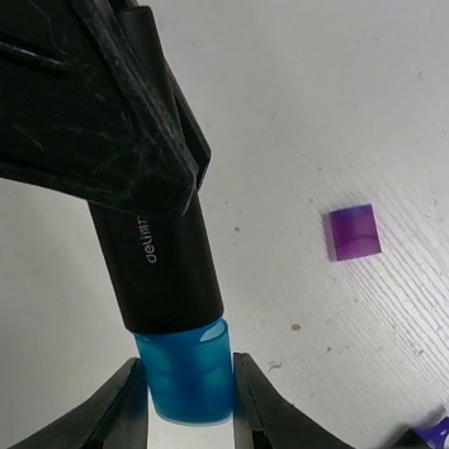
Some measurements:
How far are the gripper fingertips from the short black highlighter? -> Approximately 4cm
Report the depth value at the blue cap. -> Approximately 13cm
